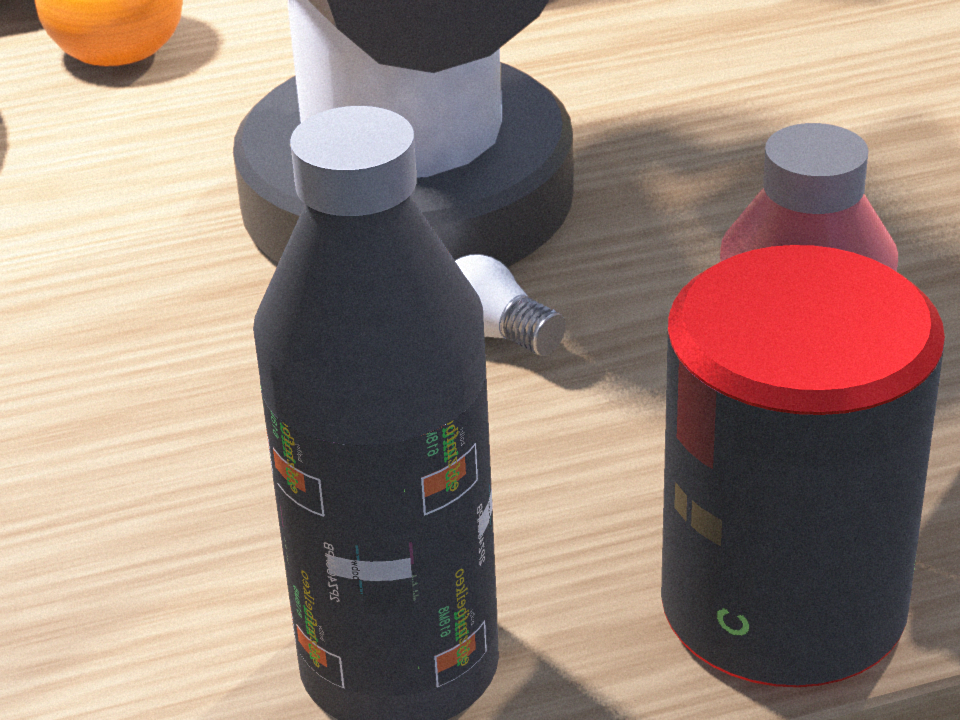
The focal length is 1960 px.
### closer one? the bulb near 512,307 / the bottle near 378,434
the bottle

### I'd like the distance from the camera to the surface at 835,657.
about 55.8 cm

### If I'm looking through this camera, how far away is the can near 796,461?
about 51.2 cm

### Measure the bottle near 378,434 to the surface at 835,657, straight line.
about 15.6 cm

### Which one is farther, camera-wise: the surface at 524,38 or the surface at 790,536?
the surface at 524,38

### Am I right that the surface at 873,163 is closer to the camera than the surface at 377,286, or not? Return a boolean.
false

